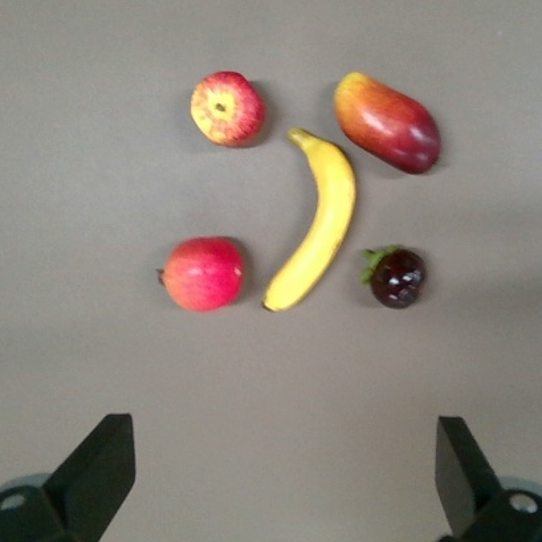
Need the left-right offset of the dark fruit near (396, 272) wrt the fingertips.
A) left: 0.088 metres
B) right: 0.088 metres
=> B) right: 0.088 metres
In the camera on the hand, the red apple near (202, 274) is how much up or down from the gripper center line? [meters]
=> Up: 0.006 metres
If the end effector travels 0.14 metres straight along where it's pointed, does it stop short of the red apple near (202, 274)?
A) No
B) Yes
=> B) Yes
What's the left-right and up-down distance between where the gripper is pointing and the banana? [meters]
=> Right: 0.001 metres, up: 0.016 metres
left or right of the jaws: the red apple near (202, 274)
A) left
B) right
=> A) left
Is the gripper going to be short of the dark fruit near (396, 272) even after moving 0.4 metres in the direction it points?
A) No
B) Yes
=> A) No
